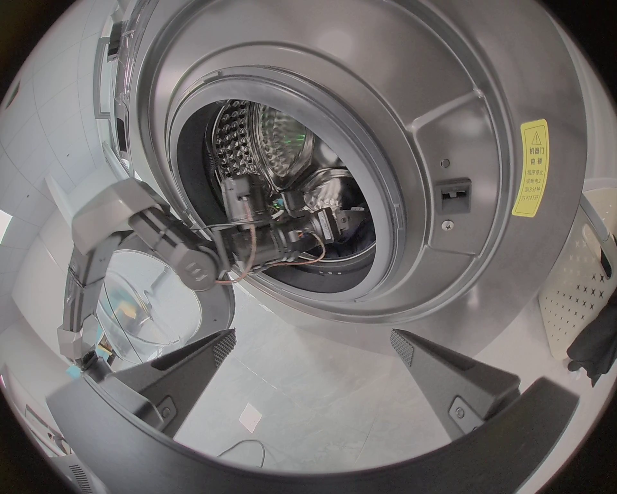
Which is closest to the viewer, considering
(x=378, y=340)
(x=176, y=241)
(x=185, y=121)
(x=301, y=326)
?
(x=185, y=121)

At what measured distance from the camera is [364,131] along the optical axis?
0.08 m

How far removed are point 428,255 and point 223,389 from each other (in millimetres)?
843

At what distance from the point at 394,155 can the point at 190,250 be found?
0.718 ft

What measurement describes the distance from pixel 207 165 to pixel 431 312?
0.38 m

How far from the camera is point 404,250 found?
0.12m

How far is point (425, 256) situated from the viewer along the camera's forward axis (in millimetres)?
118

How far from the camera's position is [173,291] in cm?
28.5

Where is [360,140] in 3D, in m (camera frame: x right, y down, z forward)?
(0.028, -0.059, 0.081)

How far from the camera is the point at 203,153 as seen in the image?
208 millimetres

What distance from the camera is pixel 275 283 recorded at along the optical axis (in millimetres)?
327

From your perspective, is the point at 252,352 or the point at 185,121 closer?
the point at 185,121

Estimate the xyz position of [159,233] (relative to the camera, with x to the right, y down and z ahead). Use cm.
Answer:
(-18.5, -1.6, 16.4)

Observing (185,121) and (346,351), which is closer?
(185,121)

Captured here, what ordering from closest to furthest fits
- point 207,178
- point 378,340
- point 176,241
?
1. point 176,241
2. point 207,178
3. point 378,340

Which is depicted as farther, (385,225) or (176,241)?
(176,241)

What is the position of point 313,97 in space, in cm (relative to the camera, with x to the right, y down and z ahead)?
(0.2, -8.1, 7.2)

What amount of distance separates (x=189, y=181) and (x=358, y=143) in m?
0.25

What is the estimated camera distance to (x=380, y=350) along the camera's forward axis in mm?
372

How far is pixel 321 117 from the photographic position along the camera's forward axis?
0.08 m

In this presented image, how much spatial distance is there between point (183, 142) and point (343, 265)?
29.3 centimetres

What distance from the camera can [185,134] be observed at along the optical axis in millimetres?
138

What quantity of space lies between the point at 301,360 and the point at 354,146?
61.0cm
